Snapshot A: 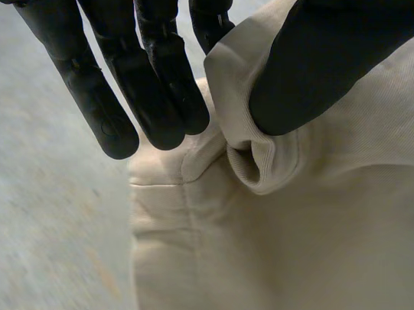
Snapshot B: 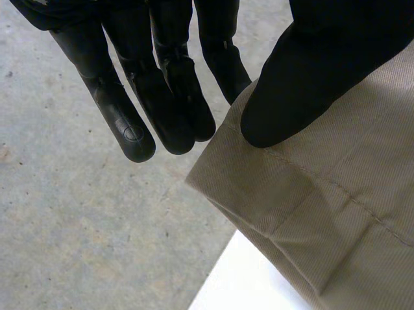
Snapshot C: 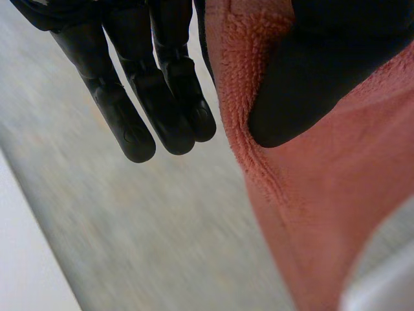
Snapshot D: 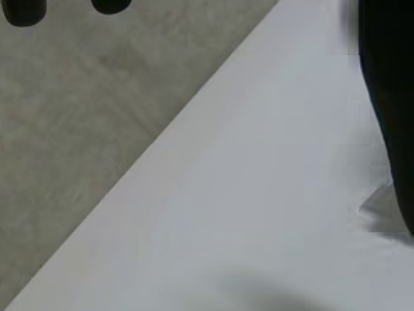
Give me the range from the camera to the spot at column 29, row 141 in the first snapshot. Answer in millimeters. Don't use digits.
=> six hundred sixty-six millimetres
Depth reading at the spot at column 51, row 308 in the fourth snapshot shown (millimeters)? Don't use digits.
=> five hundred twenty-one millimetres
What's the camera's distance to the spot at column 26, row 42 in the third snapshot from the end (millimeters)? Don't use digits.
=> four hundred sixty-two millimetres
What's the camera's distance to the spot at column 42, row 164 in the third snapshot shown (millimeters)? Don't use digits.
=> five hundred fifty-five millimetres
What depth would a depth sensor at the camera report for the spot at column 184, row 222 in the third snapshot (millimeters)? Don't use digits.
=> five hundred seventeen millimetres
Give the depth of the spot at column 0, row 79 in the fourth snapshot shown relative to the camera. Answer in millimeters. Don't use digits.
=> six hundred twenty-five millimetres
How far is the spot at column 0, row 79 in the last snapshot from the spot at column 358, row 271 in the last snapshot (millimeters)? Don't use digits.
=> four hundred ninety-four millimetres
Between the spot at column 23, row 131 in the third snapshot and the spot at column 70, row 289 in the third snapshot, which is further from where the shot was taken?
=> the spot at column 23, row 131 in the third snapshot
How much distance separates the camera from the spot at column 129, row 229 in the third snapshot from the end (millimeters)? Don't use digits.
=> four hundred thirty-eight millimetres
